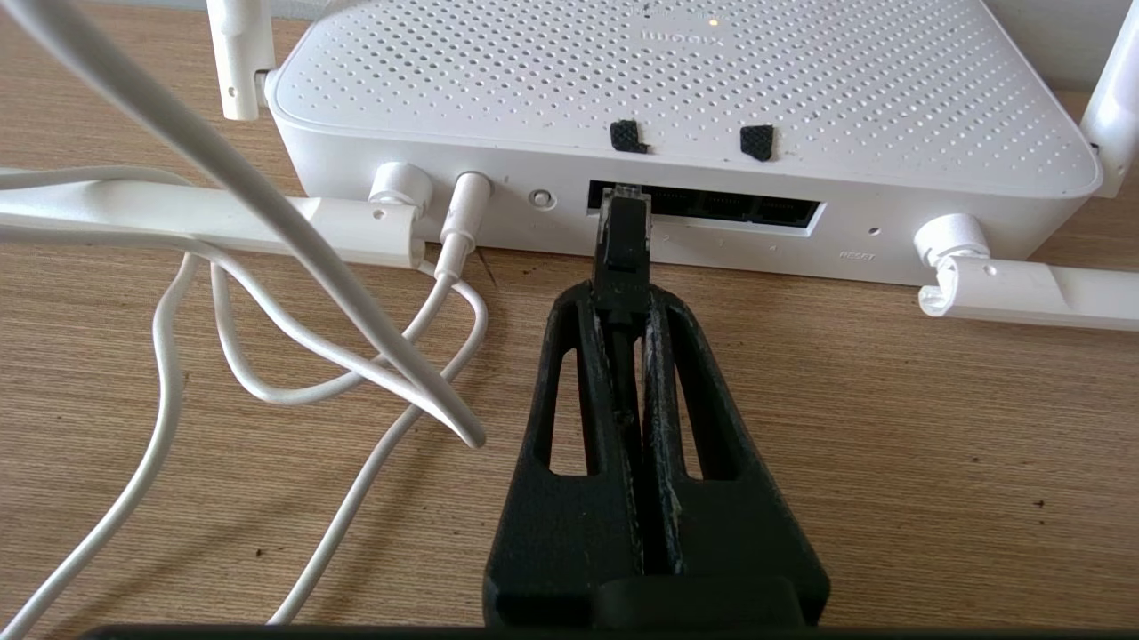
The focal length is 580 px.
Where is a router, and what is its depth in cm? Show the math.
Position in the image: (923, 130)
Opposite edges: (285, 142), (1087, 142)
Apparent size = 1087 - 285 = 802 px
Physical size: about 18.9 cm
Depth = focal length * physical size / apparent size = 580 * 18.9 / 802 = 13.7 cm
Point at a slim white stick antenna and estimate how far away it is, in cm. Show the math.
Position in the image: (243, 56)
Opposite edges: (215, 61), (274, 54)
Apparent size = sqrt((274 - 215)^2 + (61 - 54)^2) = 59 px
Physical size: about 1.4 cm
Depth = focal length * physical size / apparent size = 580 * 1.4 / 59 = 13.8 cm
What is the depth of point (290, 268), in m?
0.143
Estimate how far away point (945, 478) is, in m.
0.120
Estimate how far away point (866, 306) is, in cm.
14.5
